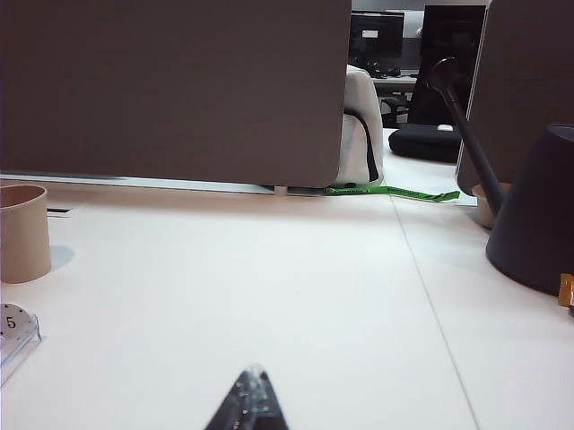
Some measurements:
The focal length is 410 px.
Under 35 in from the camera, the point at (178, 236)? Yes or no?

yes

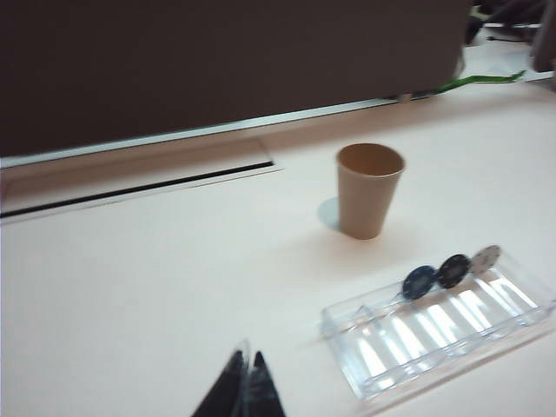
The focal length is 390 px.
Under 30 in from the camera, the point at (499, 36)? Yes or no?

no

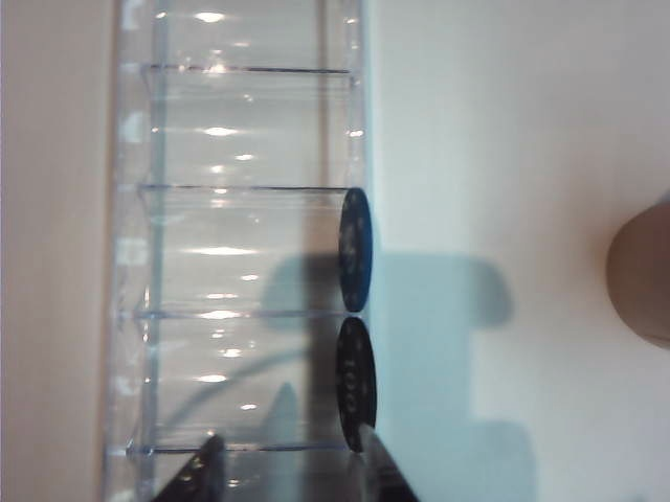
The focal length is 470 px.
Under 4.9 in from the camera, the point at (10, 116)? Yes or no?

no

